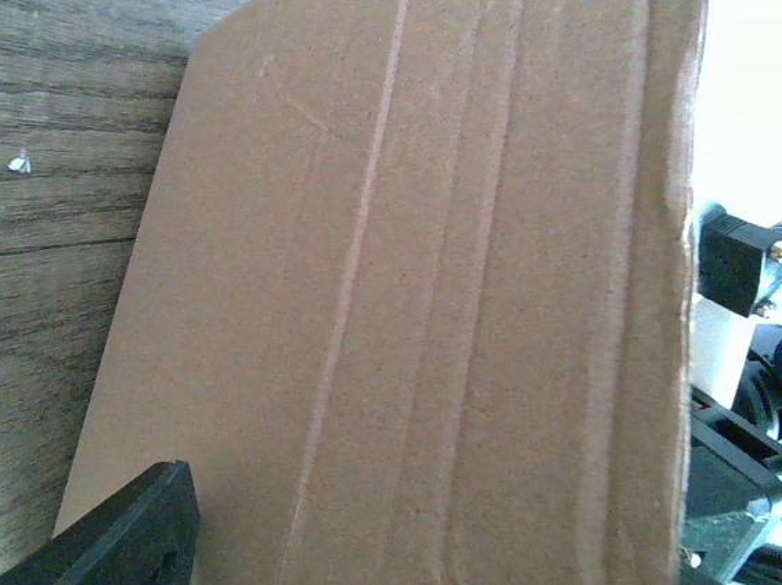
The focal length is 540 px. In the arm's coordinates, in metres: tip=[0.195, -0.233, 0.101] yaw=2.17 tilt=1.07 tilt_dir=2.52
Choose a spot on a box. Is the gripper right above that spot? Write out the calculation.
Box: pixel (399, 327)
Spot straight below the gripper: (159, 437)
Offset right in the image ≈ -0.004 m
Offset up in the image ≈ 0.032 m
Image right, in the arm's axes = (cos(yaw), sin(yaw)) = (cos(2.17), sin(2.17)) = (-0.564, 0.826)
Image up, in the arm's axes = (-sin(yaw), cos(yaw)) = (-0.826, -0.564)
Move = offset right · image right + offset up · image up = -0.004 · (-0.564, 0.826) + 0.032 · (-0.826, -0.564) = (-0.024, -0.021) m
Goal = tip + move = (0.195, -0.233) + (-0.024, -0.021) = (0.171, -0.254) m
Distance to move = √((-0.024)² + (-0.021)²) = 0.032 m
Lined up (within 0.02 m)? 0.032 ≥ 0.02, so no
